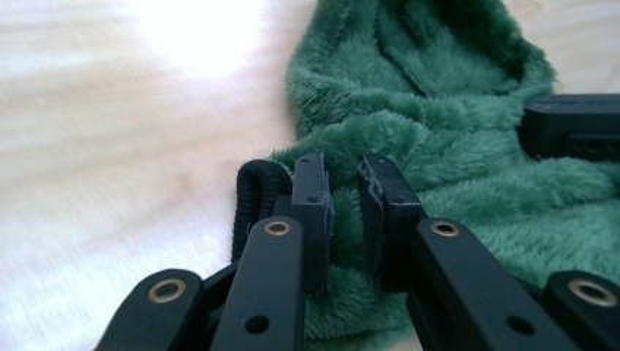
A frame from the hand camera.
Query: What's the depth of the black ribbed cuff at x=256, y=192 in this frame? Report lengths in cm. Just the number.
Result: 9.3
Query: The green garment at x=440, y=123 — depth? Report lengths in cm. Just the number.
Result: 10.8
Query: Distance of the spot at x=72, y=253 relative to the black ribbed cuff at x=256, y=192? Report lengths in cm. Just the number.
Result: 5.4
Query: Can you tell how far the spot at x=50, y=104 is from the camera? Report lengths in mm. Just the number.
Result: 106
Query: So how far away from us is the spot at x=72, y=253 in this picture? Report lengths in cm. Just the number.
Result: 8.8
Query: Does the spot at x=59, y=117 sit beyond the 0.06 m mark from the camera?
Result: yes
